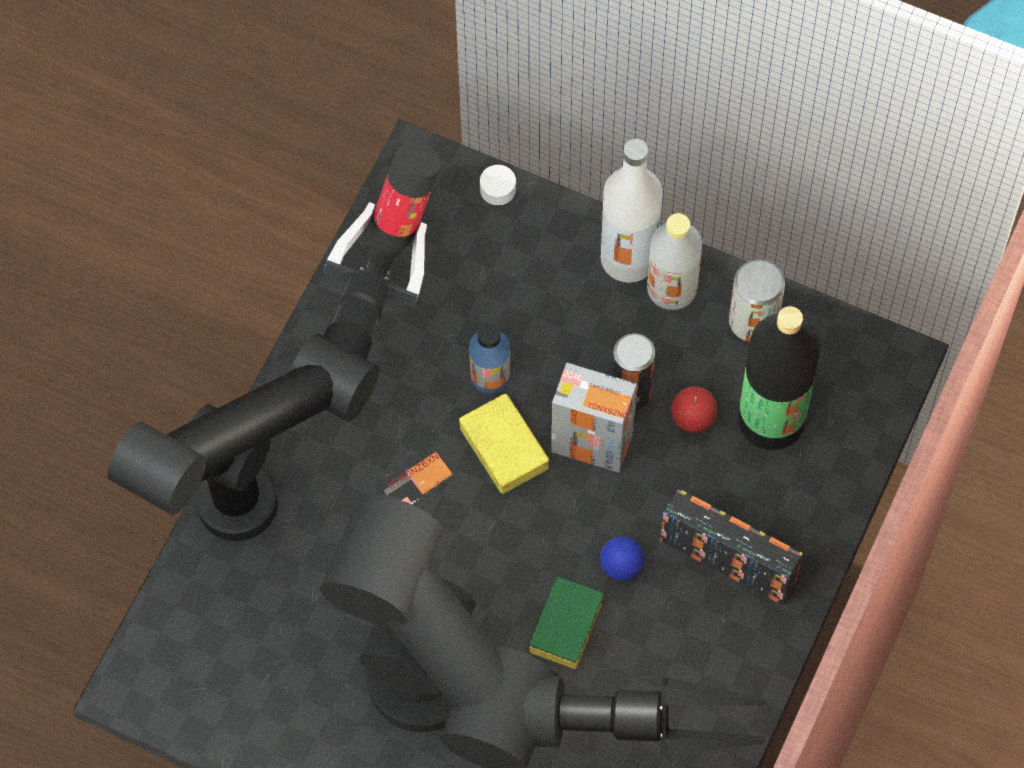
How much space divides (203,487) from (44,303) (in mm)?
1224

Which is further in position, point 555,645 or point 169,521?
point 169,521

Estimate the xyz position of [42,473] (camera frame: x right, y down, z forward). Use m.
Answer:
(-0.765, 0.146, 4.812)

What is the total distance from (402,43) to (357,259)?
123.5 centimetres

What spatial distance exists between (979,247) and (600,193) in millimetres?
641

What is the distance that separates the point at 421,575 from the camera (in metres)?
3.36

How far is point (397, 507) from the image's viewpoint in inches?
131.87

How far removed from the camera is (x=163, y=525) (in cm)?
477.3

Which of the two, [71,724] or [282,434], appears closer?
[282,434]

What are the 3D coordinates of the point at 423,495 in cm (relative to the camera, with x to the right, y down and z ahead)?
(-11.5, 14.5, 383.6)

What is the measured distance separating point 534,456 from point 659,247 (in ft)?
1.03

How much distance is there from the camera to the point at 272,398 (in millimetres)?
3558

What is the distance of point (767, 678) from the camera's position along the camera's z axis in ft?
12.24

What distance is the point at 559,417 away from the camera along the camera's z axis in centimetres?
374.8

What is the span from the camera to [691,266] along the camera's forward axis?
3.84 m

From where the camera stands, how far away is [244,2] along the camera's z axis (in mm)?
5174

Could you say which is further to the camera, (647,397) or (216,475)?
(647,397)
